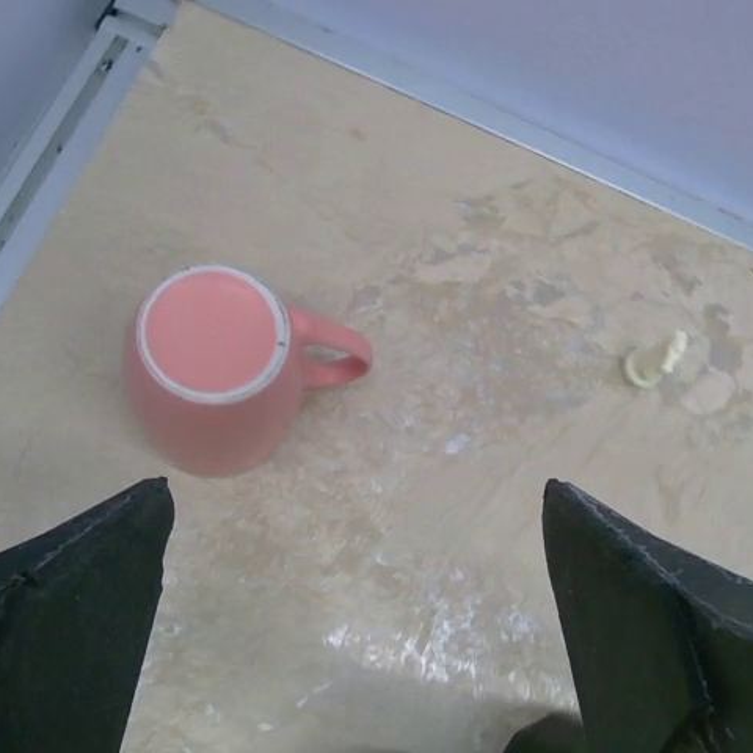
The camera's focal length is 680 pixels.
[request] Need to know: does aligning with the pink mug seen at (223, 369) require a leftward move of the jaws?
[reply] Yes.
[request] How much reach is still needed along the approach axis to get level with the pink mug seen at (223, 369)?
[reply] Still 91 millimeters.
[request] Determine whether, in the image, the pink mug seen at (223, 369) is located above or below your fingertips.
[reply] The pink mug seen at (223, 369) appears above the fingertips in the image.
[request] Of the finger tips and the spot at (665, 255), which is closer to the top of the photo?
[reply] The spot at (665, 255) is closer to the top edge than the finger tips.
